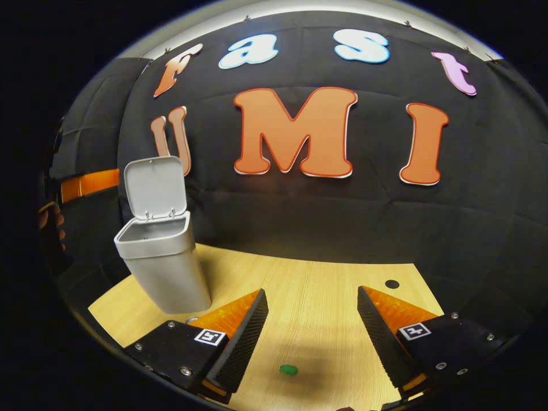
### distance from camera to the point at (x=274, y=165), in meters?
0.571 m.

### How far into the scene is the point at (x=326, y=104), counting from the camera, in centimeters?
46.0 cm.

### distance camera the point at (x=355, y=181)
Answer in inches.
21.4 in.

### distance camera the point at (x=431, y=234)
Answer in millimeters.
546 mm.

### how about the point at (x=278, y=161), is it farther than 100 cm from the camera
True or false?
False.

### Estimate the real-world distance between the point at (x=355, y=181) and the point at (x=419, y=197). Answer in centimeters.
25.2 cm.

